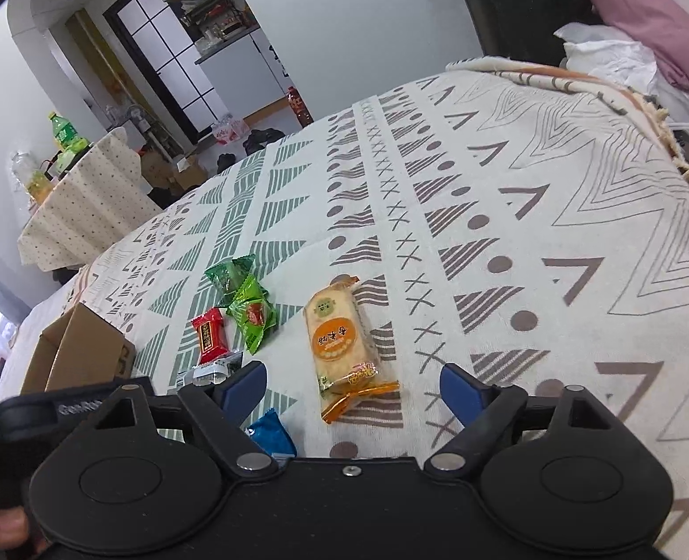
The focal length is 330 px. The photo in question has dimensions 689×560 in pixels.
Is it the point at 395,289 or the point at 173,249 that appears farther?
the point at 173,249

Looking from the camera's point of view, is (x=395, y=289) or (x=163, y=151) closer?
(x=395, y=289)

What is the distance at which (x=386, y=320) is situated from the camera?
0.223 m

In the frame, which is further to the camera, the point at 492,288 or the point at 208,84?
the point at 208,84

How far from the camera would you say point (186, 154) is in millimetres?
2807

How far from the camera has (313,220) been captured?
33.6 centimetres

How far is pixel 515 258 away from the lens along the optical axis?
0.659 feet

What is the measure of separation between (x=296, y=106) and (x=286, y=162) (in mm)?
1436

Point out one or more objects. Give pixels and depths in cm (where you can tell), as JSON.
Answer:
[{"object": "orange cracker pack", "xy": [337, 341], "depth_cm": 19.9}, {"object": "white bag", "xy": [608, 53]}, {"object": "blue packet", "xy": [271, 433], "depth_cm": 17.3}, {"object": "dotted cloth", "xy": [86, 202], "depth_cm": 75.1}]

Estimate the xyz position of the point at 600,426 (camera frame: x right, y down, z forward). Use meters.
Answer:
(0.067, 0.038, 0.061)

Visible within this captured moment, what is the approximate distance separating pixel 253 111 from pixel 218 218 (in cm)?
240.5

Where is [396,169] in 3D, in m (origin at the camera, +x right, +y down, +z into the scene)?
(0.054, -0.117, 0.332)

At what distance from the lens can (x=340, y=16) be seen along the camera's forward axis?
3.425 feet

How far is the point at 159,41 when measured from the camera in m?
2.135

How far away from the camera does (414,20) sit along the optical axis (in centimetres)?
105.2

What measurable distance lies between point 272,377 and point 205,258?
239 millimetres

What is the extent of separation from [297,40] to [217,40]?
146.7 centimetres

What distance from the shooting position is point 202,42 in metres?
2.066
